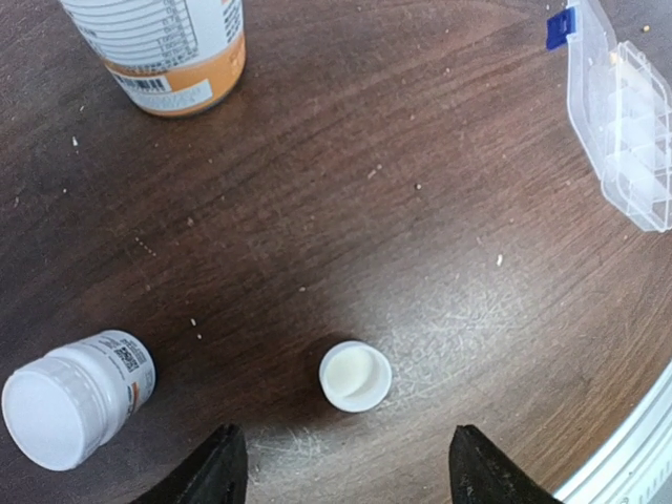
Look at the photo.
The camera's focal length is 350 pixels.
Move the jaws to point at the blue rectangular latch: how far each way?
Right 110 millimeters and up 144 millimeters.
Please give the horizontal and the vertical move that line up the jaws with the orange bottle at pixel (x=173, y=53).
Left 51 millimeters and up 108 millimeters.
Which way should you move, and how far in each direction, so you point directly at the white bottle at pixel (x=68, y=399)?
Left 70 millimeters and up 29 millimeters.
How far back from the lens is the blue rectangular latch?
132 millimeters.
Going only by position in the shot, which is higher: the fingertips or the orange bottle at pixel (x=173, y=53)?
The orange bottle at pixel (x=173, y=53).
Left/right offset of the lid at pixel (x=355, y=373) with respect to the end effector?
Right 2 millimeters.
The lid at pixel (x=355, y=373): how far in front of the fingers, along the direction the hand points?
39 millimeters.
